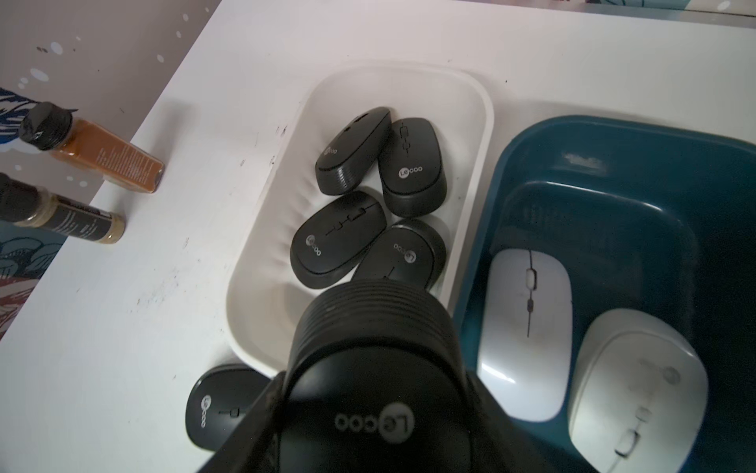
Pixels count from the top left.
1. In a mirror-image copy of this photo, is the white mouse at column 526, row 334 to the right or left of the black mouse at column 350, row 153?
(A) left (B) right
A
2. If the white mouse at column 526, row 334 started tipping sideways toward the black mouse at column 350, row 153, which side of the white mouse at column 526, row 334, left or right as the camera sees it, would need a brace?
(A) left (B) right
A
3. If you read the image row by row starting at the top edge, which of the white mouse at column 526, row 334 or the black mouse at column 350, row 153 comes up first?
(A) the white mouse (B) the black mouse
B
